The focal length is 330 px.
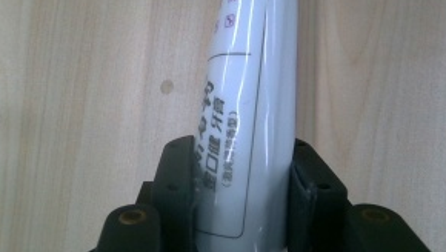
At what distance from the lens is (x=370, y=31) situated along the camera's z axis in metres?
0.150

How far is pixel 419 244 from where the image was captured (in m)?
0.064

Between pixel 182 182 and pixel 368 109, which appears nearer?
pixel 182 182

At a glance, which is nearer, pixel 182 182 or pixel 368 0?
pixel 182 182

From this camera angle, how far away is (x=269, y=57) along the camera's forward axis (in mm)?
90

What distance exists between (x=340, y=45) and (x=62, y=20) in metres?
0.131

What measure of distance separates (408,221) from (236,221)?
3.49 inches

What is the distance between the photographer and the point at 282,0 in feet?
0.299

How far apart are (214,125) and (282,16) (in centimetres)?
3.4

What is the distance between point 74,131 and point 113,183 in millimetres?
31

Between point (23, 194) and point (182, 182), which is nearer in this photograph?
point (182, 182)

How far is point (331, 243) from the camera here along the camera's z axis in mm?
77

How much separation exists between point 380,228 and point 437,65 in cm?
10.7

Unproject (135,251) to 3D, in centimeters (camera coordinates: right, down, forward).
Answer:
(-1.6, 2.3, 5.9)

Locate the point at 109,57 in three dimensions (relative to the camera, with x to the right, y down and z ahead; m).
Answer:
(-0.054, -0.032, 0.155)

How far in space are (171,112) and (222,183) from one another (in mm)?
70

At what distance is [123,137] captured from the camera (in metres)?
0.149

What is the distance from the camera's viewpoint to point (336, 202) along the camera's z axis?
7.5 cm

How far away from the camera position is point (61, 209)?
0.478 ft

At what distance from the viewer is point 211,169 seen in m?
0.089

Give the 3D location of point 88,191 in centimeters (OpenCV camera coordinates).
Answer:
(-6.1, 3.0, 14.6)
